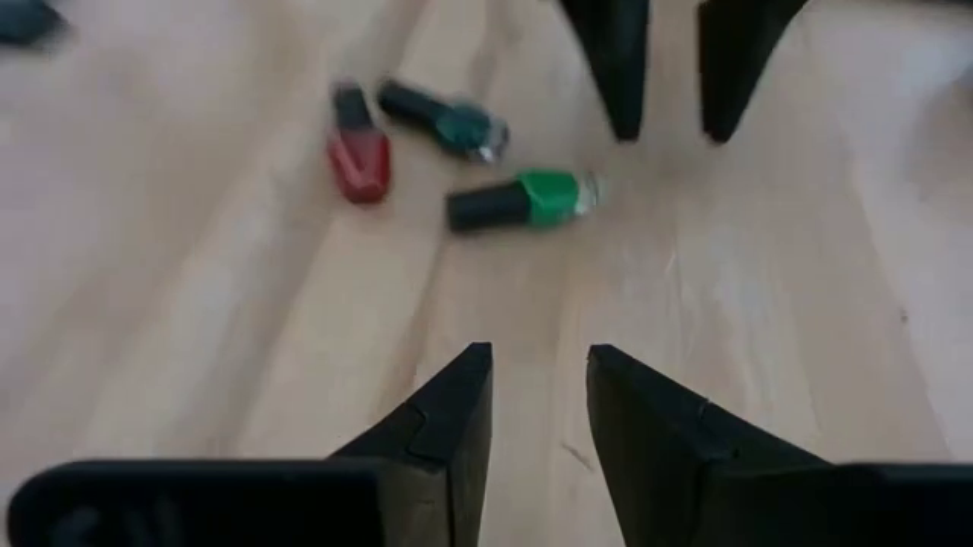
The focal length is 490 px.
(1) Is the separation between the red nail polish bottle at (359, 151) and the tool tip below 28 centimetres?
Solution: Yep
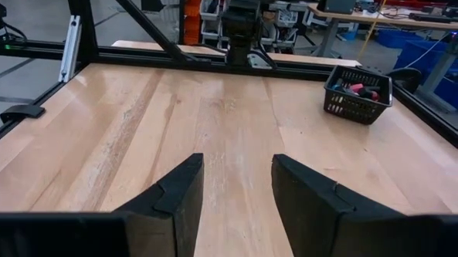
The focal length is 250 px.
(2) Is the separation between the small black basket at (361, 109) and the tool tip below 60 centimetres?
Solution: Yep
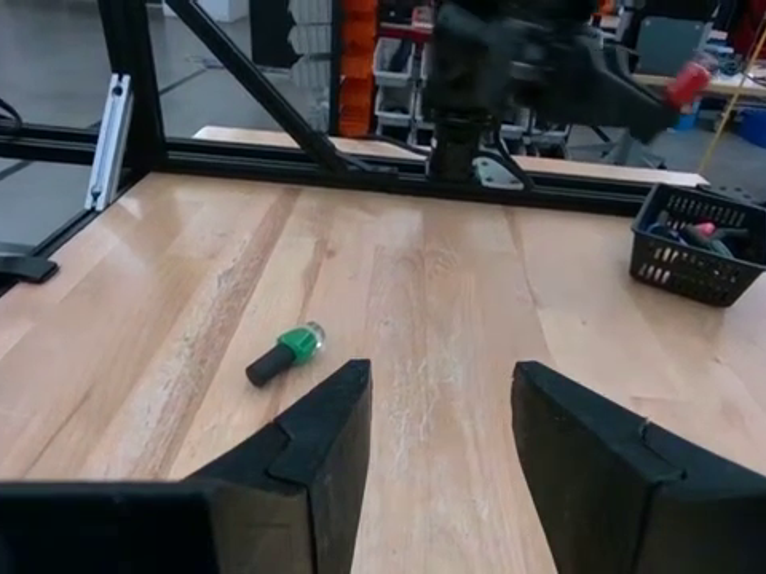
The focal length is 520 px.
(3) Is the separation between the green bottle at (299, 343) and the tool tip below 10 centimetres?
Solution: Nope
